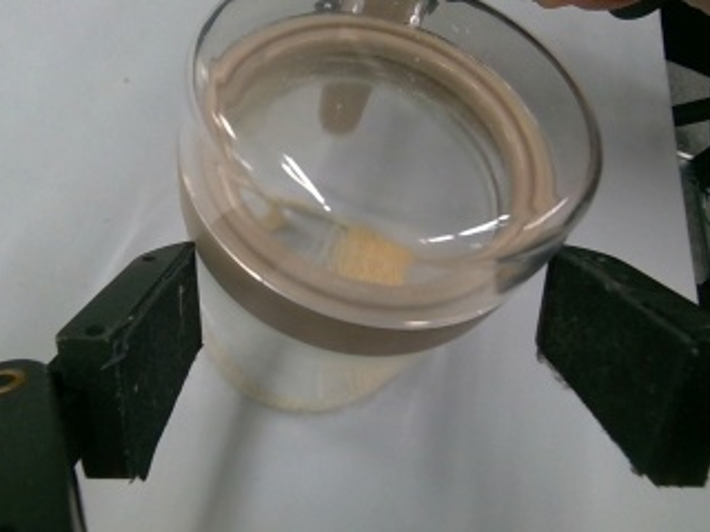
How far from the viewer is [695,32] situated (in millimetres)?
1144

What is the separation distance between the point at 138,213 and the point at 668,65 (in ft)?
4.90

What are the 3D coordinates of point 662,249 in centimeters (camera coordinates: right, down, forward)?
(14.4, -0.8, 23.6)

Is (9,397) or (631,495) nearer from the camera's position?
(9,397)

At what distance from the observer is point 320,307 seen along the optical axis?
0.265ft

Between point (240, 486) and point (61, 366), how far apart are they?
0.325 feet

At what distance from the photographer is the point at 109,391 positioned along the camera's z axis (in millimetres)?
64

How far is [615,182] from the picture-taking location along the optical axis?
24.7 centimetres

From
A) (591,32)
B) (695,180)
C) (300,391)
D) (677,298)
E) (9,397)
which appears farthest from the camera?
(695,180)

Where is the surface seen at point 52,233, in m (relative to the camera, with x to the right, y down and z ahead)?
(-0.110, -0.012, 0.166)

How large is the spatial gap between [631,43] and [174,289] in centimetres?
32.7

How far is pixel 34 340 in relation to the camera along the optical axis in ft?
0.49

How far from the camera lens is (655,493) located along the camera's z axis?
181mm

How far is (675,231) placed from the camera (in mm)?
243

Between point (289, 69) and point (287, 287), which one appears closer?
point (287, 287)

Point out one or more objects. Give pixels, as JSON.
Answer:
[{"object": "jar", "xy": [373, 189]}]

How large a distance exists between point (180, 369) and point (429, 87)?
0.08 metres

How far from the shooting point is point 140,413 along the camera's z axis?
7.1cm
